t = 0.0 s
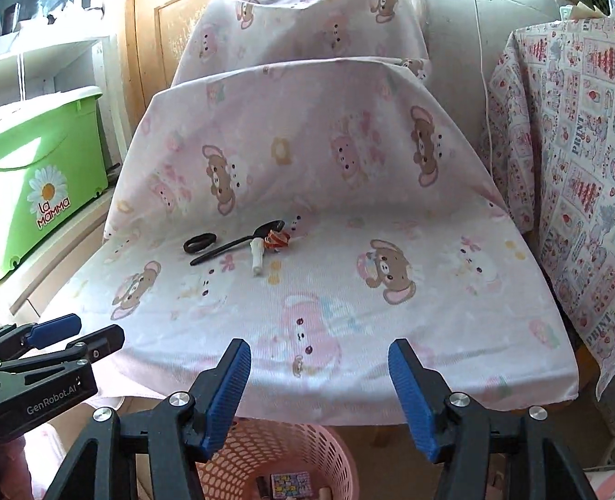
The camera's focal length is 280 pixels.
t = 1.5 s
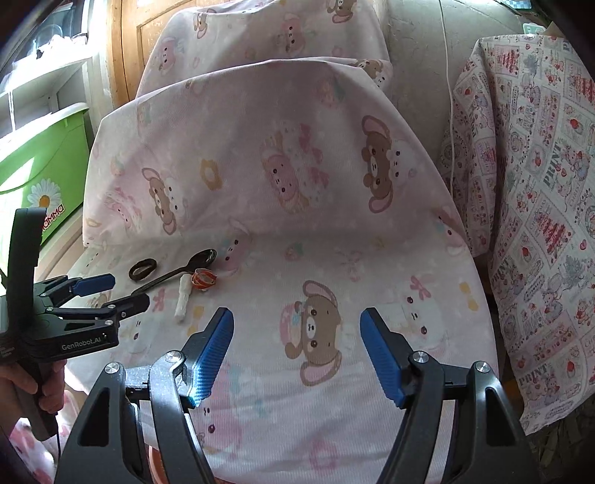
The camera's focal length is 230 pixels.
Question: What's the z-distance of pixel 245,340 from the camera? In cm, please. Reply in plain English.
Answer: About 17.6 cm.

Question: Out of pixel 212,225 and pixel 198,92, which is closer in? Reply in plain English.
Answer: Pixel 198,92.

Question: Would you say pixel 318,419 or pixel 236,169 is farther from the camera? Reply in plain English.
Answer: Pixel 236,169 sits farther back.

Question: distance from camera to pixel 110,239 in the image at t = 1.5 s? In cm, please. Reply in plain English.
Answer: That's 29.8 cm.

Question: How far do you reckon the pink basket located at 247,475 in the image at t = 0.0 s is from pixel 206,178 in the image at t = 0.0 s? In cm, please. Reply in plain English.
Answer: It comes to 53.0 cm.

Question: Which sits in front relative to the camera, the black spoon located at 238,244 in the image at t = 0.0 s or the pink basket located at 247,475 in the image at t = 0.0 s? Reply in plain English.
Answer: The black spoon sits closer.

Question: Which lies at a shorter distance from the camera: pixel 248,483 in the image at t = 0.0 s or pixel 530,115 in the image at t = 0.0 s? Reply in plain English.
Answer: Pixel 530,115 in the image at t = 0.0 s, by the look of it.

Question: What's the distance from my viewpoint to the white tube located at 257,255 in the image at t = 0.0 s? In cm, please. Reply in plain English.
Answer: The camera is 28.6 cm from the white tube located at 257,255 in the image at t = 0.0 s.

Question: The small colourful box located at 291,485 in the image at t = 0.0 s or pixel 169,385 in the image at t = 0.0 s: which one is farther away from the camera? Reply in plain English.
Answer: The small colourful box located at 291,485 in the image at t = 0.0 s, by depth.

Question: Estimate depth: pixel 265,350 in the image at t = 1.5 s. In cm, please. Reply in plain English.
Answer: Approximately 16.8 cm.

